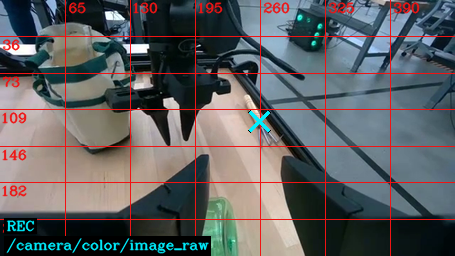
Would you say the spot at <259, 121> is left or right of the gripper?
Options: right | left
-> right
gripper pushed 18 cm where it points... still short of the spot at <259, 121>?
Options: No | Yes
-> Yes
